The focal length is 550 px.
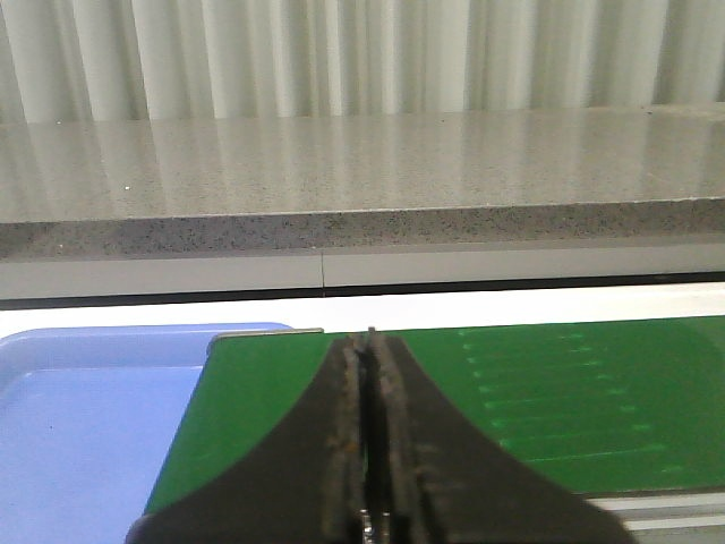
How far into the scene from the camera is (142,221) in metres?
0.537

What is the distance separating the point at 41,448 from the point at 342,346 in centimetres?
36.5

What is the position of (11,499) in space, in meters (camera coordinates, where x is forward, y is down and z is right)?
(0.338, 0.153, -0.213)

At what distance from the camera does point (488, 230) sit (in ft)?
1.809

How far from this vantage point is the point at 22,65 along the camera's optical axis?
3.227ft

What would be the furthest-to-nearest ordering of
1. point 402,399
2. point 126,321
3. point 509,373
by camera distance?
1. point 126,321
2. point 509,373
3. point 402,399

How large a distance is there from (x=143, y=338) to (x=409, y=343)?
230mm

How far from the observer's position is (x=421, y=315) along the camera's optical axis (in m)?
0.529

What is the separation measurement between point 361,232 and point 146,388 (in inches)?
9.34

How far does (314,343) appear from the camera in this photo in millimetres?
369

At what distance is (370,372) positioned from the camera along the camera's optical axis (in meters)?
0.103

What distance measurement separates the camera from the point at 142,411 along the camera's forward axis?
410 mm

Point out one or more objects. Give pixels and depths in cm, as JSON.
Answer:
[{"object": "blue tray", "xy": [80, 419], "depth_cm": 40.4}]

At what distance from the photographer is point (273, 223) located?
542 millimetres

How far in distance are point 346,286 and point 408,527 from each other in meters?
0.518

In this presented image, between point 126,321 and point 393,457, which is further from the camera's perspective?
point 126,321

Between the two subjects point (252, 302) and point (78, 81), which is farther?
point (78, 81)

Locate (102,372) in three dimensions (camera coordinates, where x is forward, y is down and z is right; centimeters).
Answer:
(45.6, 10.2, -21.3)
